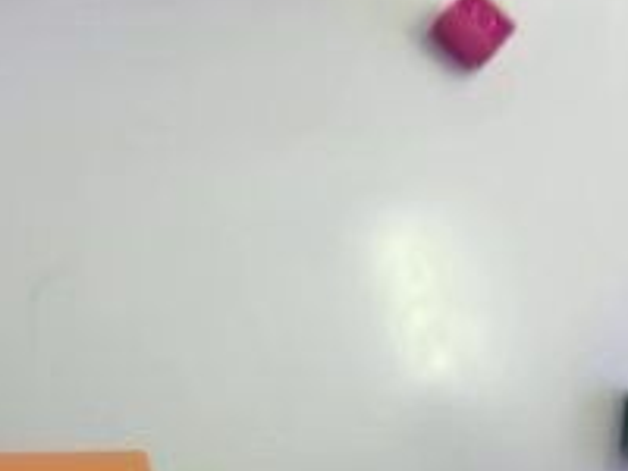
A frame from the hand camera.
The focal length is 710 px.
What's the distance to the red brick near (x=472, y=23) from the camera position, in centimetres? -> 33.1 cm
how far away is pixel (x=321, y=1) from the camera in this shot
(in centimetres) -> 32.5 cm
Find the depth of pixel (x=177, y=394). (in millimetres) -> 231 mm
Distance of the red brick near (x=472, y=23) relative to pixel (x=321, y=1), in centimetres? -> 7.4 cm
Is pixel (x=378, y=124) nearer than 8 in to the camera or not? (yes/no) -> no
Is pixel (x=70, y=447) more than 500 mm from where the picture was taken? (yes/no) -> no
